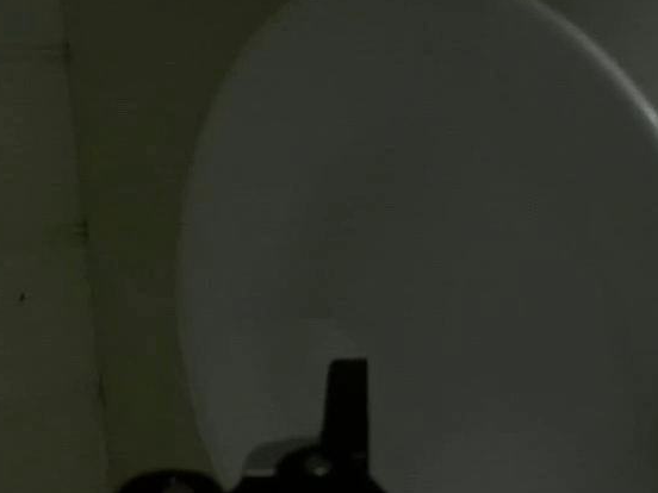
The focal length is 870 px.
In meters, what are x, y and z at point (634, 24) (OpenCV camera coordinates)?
(0.063, -0.045, 0.180)

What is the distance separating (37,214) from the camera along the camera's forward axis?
32.2 centimetres

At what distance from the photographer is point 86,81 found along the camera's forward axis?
31.9cm

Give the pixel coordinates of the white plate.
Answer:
(461, 235)

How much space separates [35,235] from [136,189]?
0.149ft

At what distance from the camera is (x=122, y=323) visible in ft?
1.078

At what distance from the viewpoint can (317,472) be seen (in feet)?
0.394

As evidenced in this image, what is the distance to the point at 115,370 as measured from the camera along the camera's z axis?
0.337m

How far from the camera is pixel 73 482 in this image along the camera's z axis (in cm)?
34.6

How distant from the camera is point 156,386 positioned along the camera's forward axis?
0.317 m

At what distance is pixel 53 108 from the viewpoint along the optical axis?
1.055ft

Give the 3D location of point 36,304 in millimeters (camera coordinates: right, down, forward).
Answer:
(-107, 22, 325)
